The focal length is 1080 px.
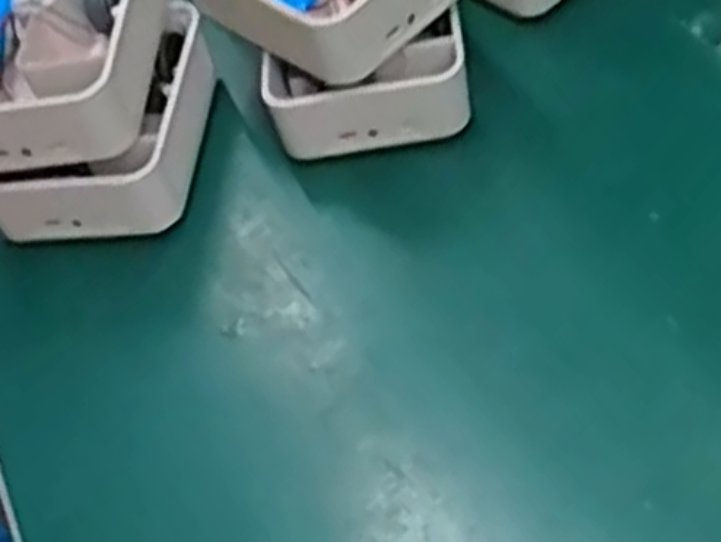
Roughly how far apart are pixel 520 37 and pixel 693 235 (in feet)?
0.503

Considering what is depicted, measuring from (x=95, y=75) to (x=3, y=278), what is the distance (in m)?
0.127

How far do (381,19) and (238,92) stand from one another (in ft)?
0.408

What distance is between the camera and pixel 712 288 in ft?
1.580

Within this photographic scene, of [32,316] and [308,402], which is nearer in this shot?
[308,402]

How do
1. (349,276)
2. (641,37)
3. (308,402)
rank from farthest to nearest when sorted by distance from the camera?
(641,37) → (349,276) → (308,402)

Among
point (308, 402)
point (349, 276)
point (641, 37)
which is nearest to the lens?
point (308, 402)

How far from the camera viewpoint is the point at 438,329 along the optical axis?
487 mm

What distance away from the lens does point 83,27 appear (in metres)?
0.540

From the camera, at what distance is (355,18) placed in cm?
49.2

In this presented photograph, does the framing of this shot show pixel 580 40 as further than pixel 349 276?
Yes

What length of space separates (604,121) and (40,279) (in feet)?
0.956

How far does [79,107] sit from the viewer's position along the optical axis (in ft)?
1.600

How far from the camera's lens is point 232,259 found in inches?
20.77

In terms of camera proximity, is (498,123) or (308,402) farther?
(498,123)

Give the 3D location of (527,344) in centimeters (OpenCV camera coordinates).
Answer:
(7.5, 3.3, 48.4)

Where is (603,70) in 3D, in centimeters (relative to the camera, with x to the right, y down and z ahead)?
(12.6, -10.4, 55.6)

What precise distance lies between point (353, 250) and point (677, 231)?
154mm

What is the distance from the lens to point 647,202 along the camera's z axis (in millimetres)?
506

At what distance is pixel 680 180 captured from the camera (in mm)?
509

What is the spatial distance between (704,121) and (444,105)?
0.418 feet

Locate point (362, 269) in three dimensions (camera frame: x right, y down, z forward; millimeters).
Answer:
(1, -1, 517)

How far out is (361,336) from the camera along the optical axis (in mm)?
486
